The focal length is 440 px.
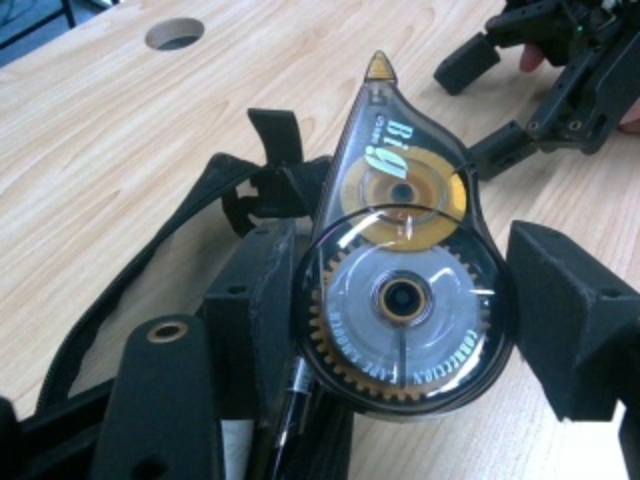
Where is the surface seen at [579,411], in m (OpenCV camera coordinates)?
(0.047, 0.031, 0.074)

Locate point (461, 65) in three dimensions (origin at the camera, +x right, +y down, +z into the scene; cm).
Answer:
(9.3, -11.5, 27.8)

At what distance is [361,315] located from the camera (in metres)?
0.090

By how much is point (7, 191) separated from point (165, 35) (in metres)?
0.185

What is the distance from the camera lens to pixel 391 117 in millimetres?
106

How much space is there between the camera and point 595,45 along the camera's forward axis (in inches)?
7.79

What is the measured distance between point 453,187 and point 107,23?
413mm

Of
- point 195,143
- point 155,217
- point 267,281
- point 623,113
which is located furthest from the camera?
point 195,143

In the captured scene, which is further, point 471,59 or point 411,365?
point 471,59

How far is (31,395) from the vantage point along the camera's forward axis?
214 millimetres

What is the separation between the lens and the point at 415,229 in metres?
0.093

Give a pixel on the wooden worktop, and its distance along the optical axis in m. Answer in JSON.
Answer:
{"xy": [61, 151], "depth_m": 0.309}

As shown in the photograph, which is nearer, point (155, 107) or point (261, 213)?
point (261, 213)

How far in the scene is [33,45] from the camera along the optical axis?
4.899 feet

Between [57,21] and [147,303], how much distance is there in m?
1.750

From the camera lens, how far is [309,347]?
91 millimetres

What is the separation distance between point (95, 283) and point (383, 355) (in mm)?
206

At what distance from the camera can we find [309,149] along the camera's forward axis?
11.16 inches
